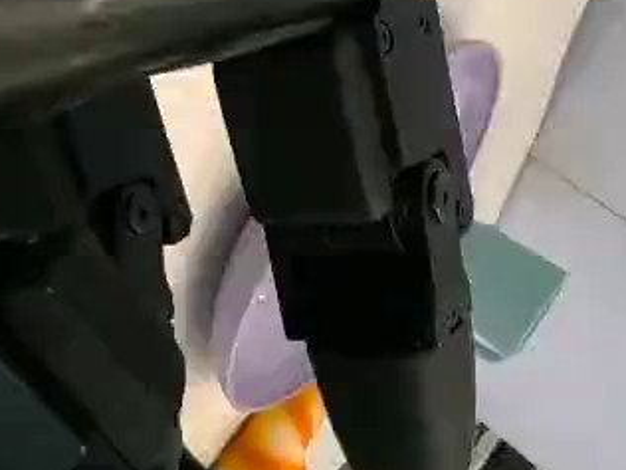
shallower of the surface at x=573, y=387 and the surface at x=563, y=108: The surface at x=563, y=108.
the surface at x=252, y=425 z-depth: 18.3 inches.
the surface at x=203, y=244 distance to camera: 11.8 inches.
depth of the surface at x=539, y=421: 34.2 inches.
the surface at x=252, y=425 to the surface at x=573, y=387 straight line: 17.8 inches.
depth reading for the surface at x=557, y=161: 26.1 inches.
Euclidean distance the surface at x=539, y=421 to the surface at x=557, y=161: 13.6 inches.
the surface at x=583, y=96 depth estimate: 24.0 inches.
